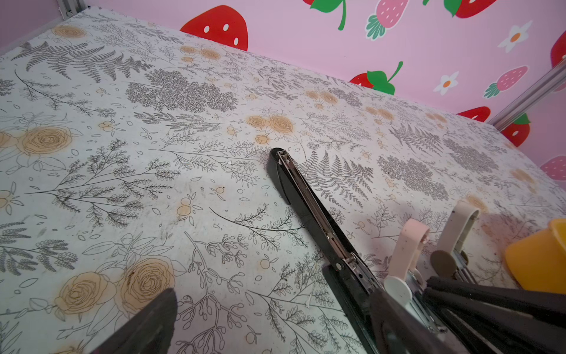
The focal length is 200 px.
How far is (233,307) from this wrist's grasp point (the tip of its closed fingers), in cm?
8.7

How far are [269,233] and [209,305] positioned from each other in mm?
80

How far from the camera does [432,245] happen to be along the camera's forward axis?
0.858 ft

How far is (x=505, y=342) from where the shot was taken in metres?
0.14

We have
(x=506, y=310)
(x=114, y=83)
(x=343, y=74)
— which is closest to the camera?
(x=506, y=310)

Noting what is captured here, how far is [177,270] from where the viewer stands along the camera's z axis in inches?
6.56

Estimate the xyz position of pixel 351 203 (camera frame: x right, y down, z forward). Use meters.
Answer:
(0.102, 0.023, 0.265)

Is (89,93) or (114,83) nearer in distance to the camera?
(89,93)

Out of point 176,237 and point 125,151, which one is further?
point 125,151

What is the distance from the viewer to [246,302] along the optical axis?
0.547 feet

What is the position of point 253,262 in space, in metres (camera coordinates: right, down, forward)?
(-0.021, 0.068, 0.187)

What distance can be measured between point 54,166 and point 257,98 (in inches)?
10.87

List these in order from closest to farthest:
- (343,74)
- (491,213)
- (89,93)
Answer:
(89,93) → (491,213) → (343,74)

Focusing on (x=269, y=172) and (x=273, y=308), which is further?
(x=269, y=172)

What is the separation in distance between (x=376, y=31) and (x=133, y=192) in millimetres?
593

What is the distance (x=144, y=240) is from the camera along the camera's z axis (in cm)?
17.4

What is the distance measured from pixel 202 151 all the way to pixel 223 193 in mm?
66

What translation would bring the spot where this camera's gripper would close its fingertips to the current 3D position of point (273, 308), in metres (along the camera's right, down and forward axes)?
(0.000, 0.047, 0.075)

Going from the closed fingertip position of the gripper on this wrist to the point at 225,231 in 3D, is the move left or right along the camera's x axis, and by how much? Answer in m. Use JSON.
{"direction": "left", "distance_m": 0.049}

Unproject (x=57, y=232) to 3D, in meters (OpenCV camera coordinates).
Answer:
(-0.176, 0.035, 0.160)

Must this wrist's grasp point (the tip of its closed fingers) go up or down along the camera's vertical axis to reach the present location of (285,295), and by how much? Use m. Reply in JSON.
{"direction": "down", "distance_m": 0.041}

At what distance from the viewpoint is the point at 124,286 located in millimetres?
151

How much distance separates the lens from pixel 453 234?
219 millimetres

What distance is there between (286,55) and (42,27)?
1.570 feet

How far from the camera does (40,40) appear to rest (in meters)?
0.29

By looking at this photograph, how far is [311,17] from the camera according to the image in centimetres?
45.1

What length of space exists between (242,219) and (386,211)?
201mm
